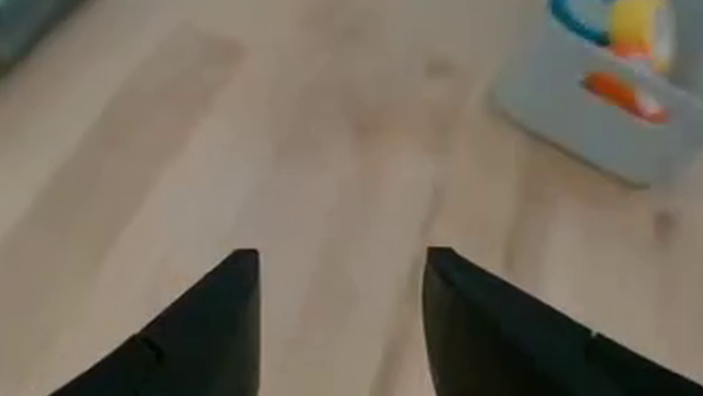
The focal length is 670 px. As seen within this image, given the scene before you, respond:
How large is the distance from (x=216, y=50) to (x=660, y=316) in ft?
0.991

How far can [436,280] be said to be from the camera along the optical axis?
102 mm

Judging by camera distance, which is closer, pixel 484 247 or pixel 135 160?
pixel 135 160

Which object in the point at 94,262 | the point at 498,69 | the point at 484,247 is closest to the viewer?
the point at 94,262

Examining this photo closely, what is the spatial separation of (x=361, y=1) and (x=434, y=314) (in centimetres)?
40.8

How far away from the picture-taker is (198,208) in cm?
34.2

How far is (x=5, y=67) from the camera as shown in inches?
13.13

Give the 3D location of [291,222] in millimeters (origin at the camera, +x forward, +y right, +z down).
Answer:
(356, -33, 13)

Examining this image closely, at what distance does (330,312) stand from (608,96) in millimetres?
217

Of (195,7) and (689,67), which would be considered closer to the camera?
(195,7)

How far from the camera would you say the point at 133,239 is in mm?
320

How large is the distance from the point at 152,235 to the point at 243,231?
4.7 cm

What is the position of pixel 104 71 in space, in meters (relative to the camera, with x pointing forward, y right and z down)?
(0.368, -0.142, -0.072)

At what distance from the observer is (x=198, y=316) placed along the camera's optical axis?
7.9 cm

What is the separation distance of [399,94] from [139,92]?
6.49 inches

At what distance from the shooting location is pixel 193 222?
33.7 cm

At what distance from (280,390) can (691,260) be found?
27.9 centimetres

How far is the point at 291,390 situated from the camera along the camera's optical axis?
308 mm

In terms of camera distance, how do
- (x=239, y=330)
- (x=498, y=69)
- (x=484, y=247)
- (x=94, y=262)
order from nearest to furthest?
1. (x=239, y=330)
2. (x=94, y=262)
3. (x=484, y=247)
4. (x=498, y=69)

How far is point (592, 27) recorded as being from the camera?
502 millimetres

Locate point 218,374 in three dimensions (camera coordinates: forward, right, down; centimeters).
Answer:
(6.9, -1.4, 1.8)

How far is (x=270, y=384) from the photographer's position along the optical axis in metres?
0.307
